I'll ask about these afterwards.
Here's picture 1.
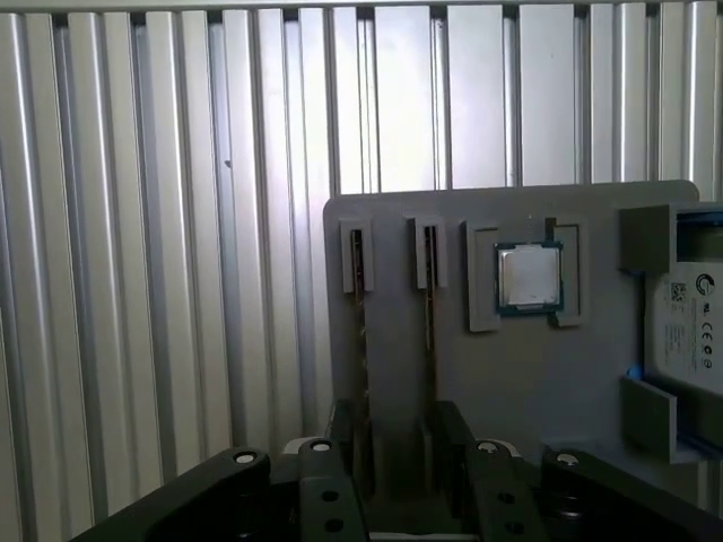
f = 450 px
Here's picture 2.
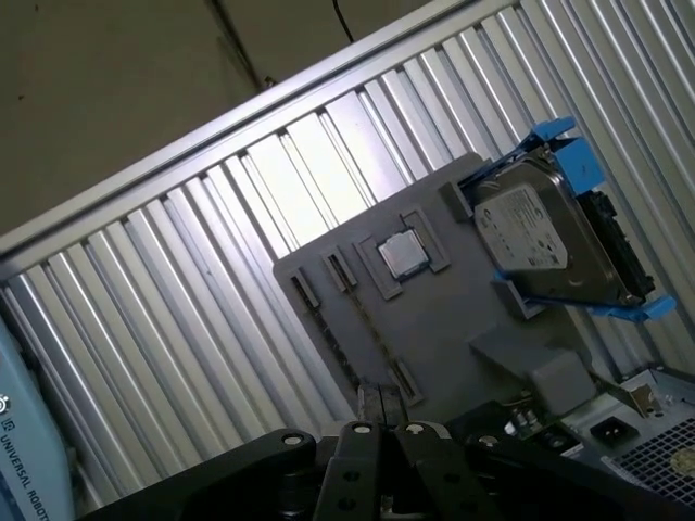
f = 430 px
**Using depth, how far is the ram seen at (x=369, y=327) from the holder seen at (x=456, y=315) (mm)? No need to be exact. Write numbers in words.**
Seventy-five millimetres

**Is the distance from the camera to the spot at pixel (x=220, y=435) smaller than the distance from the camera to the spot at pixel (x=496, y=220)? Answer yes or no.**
No

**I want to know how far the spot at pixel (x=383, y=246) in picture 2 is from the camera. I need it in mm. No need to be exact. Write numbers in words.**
Three hundred fifty-five millimetres

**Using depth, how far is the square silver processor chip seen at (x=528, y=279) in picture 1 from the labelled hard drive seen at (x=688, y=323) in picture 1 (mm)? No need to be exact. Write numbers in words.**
Seventy-four millimetres

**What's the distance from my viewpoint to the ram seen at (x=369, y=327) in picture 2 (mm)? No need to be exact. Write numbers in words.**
Three hundred sixty-six millimetres

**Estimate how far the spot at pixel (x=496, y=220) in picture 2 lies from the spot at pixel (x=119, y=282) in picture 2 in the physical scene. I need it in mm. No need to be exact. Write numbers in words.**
Three hundred nineteen millimetres

